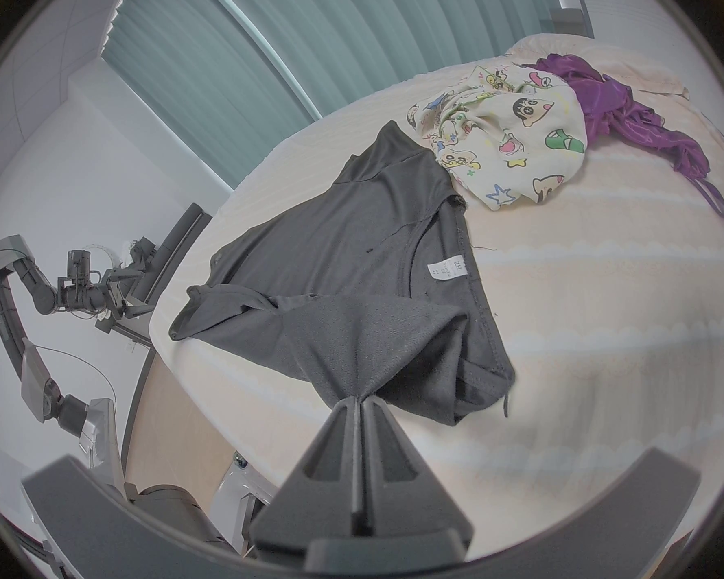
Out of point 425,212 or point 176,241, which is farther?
point 176,241

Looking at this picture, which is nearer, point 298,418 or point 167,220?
point 298,418

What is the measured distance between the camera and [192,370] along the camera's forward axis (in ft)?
1.006

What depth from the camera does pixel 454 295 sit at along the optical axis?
0.163 m

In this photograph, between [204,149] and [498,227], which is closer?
[498,227]

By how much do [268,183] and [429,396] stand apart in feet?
2.724

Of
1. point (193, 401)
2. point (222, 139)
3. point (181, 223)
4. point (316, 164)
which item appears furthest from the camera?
point (181, 223)

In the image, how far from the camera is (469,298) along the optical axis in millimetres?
158

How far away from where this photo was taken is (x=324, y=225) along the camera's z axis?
12.25 inches

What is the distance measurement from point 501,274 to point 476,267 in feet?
0.070

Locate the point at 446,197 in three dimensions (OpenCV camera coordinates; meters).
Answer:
(0.088, -0.094, 0.200)

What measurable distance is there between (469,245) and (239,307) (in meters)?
0.323

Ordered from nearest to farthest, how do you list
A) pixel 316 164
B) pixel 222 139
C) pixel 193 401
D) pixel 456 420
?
pixel 456 420
pixel 193 401
pixel 316 164
pixel 222 139

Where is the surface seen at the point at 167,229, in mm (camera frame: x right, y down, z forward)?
(-2149, -672, 1741)

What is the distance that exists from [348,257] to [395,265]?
6.6 cm

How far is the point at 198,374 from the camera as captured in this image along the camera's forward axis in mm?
289

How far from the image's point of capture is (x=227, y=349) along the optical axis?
0.272 m

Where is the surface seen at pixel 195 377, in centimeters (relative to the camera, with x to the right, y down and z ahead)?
(-29.0, 15.4, 29.0)

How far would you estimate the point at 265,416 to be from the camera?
189 millimetres

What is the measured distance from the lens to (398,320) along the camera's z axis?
0.149 metres

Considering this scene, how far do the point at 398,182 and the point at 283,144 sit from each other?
4.330 feet

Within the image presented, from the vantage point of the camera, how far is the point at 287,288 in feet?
0.901

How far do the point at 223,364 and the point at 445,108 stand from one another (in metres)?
0.516
